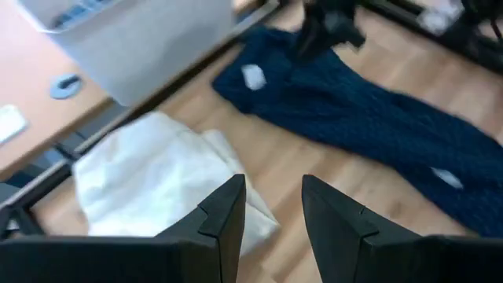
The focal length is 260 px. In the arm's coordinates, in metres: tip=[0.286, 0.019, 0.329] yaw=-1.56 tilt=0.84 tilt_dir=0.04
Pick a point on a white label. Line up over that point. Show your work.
White label: pixel (255, 82)
Where the gripper would land: (267, 255)
Gap right in the picture ≈ -0.016 m
Gap up in the picture ≈ 0.330 m
Picture right, in the arm's axes = (cos(yaw), sin(yaw)) = (cos(-1.56), sin(-1.56)) = (0.011, -1.000)
Picture up, in the arm's axes = (-sin(yaw), cos(yaw)) = (1.000, 0.011)
Move = gap right × picture right + gap up × picture up = -0.016 × (0.011, -1.000) + 0.330 × (1.000, 0.011) = (0.330, 0.020) m
Target = tip + move = (0.286, 0.019) + (0.330, 0.020) = (0.616, 0.039) m
Distance to move = √(0.330² + 0.020²) = 0.331 m
Lined up before moving (within 0.02 m)? 0.331 ≥ 0.02, so no
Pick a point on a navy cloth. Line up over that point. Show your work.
Navy cloth: pixel (322, 102)
Where the gripper would land: (267, 255)
Gap right in the picture ≈ 0.117 m
Gap up in the picture ≈ 0.277 m
Picture right, in the arm's axes = (cos(yaw), sin(yaw)) = (cos(-1.56), sin(-1.56)) = (0.011, -1.000)
Picture up, in the arm's axes = (-sin(yaw), cos(yaw)) = (1.000, 0.011)
Move = gap right × picture right + gap up × picture up = 0.117 × (0.011, -1.000) + 0.277 × (1.000, 0.011) = (0.278, -0.114) m
Target = tip + move = (0.286, 0.019) + (0.278, -0.114) = (0.564, -0.095) m
Distance to move = √(0.278² + (-0.114)²) = 0.300 m
Lined up before moving (within 0.02 m)? 0.300 ≥ 0.02, so no
